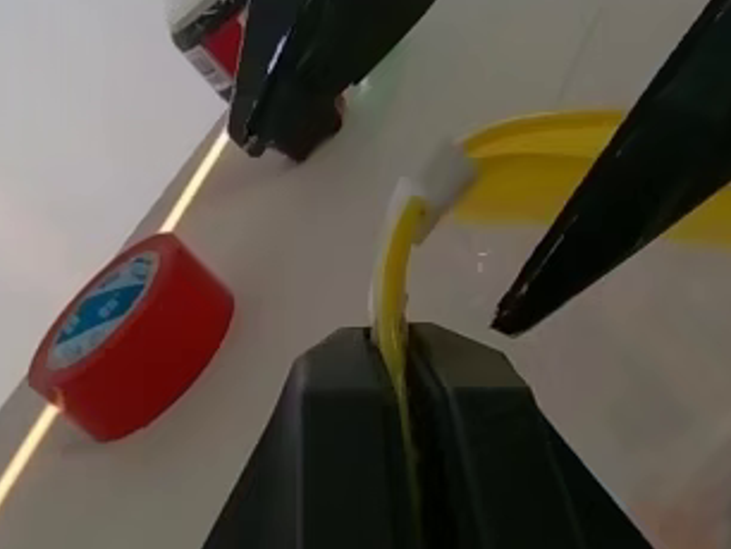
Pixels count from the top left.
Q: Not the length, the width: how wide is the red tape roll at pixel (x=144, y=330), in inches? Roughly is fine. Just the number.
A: 4
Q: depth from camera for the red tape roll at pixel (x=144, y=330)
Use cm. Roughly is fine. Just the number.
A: 50
